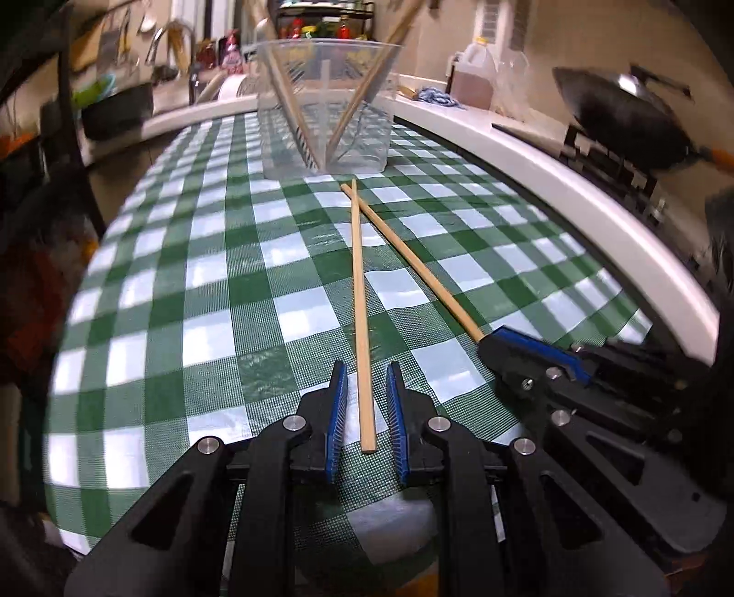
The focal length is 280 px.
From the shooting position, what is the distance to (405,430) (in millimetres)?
82

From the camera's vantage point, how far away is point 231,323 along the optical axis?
5.65 inches

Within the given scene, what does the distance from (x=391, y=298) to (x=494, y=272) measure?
0.09m

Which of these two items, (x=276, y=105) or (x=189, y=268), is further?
(x=276, y=105)

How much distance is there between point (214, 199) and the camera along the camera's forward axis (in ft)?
0.78

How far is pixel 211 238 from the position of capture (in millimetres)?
194

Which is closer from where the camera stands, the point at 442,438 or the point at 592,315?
the point at 442,438

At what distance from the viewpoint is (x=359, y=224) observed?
0.21m

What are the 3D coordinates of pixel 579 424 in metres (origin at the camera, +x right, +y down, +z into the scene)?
(0.070, 0.041, 0.066)

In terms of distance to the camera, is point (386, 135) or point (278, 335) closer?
point (278, 335)

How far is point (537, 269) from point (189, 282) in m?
0.26

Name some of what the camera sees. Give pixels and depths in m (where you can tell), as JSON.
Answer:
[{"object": "wok", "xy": [609, 124]}, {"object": "green checked tablecloth", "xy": [206, 285], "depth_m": 0.161}, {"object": "clear plastic container", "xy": [322, 105]}, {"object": "oil jug", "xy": [474, 72], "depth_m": 0.589}]

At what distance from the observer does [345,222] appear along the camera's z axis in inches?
8.50

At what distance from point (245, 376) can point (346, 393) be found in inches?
1.96

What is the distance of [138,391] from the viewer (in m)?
0.10

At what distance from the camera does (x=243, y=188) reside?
255 millimetres

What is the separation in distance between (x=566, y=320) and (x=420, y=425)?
0.498 feet

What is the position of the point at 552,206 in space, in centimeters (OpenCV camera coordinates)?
(21.4, -10.7, 26.5)
